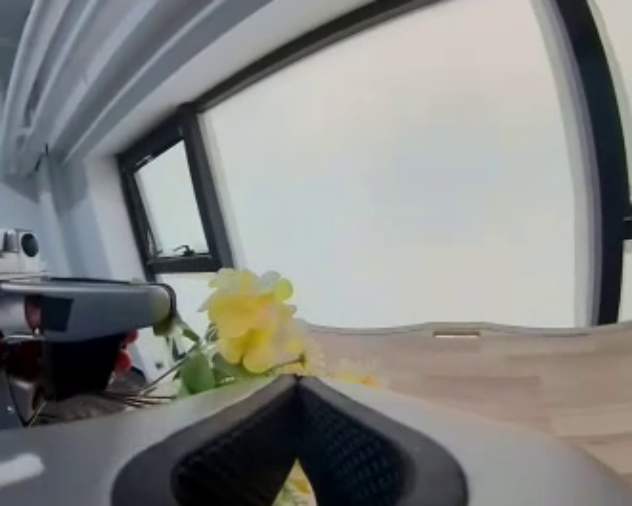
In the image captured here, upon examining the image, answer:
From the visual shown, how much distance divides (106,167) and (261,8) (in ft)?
5.687

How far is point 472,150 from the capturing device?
2.979 ft

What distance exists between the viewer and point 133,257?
195.7 centimetres

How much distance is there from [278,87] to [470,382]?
1.309 metres

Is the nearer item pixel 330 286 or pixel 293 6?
pixel 293 6

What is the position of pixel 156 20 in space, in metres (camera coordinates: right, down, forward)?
(-0.673, -0.985, 0.902)

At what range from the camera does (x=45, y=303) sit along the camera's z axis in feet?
0.407

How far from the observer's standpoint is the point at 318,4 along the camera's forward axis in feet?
2.644

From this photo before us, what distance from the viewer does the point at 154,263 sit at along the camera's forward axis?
1.988 meters

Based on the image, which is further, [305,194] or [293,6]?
[305,194]

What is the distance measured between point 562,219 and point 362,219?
2.436 feet

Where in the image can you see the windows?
(452, 175)

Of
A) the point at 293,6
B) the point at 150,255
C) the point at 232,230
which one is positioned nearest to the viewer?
the point at 293,6

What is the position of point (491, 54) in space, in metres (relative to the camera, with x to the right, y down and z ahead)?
(0.604, -0.659, 0.772)

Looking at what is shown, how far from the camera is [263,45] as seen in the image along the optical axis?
3.306 ft

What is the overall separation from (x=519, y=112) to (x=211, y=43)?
111.8cm

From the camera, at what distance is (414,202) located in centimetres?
106.3

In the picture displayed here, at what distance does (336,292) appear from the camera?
135.8cm
